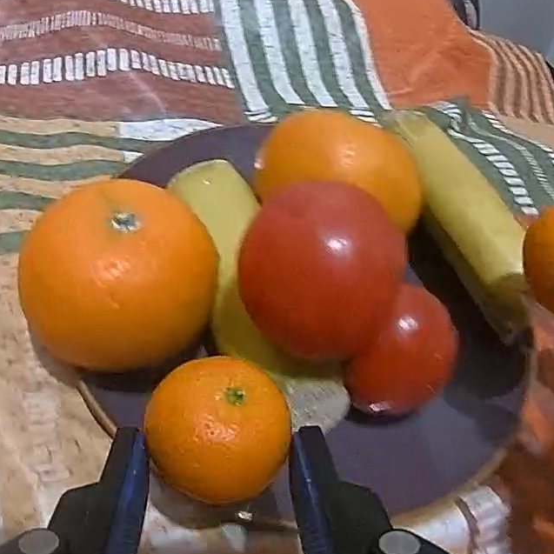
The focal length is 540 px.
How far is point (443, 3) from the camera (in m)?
0.369
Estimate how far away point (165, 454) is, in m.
0.112
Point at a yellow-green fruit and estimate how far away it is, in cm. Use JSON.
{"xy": [216, 199], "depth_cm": 20.1}
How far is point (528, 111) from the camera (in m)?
0.392
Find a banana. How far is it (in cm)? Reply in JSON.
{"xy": [465, 206], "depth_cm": 20.0}
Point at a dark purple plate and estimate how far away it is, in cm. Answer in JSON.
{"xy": [446, 442], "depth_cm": 17.9}
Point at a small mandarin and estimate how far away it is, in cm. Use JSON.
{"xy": [216, 430], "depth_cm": 11.0}
